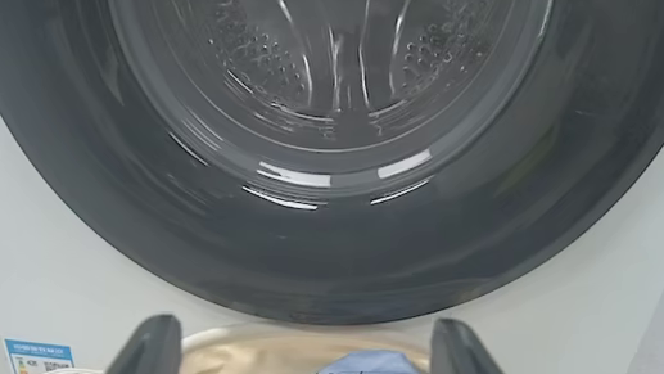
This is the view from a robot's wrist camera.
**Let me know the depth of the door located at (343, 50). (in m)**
around 0.501 m

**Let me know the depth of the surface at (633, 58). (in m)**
around 0.419 m

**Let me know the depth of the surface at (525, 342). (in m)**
around 0.571 m

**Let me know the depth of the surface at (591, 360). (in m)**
around 0.575 m

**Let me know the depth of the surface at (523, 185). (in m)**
around 0.464 m

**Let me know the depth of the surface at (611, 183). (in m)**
around 0.452 m

